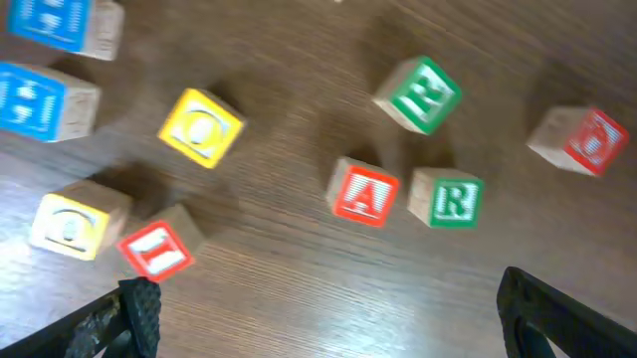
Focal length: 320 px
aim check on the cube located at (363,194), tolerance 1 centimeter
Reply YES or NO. NO.
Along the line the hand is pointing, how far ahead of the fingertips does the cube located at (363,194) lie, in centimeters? Approximately 8.8 centimeters.
